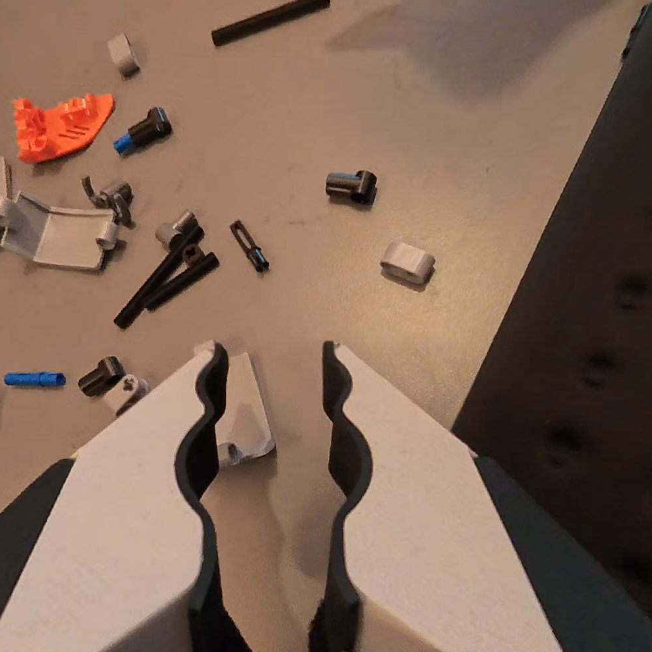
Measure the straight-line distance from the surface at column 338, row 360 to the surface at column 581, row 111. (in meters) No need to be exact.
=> 0.12 m
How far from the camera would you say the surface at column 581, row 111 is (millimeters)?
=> 188 mm
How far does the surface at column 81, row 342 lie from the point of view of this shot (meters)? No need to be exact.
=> 0.19 m
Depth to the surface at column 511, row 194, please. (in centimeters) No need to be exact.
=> 18 cm
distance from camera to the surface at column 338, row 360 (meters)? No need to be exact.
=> 0.12 m
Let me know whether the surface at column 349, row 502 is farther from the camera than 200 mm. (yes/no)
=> No
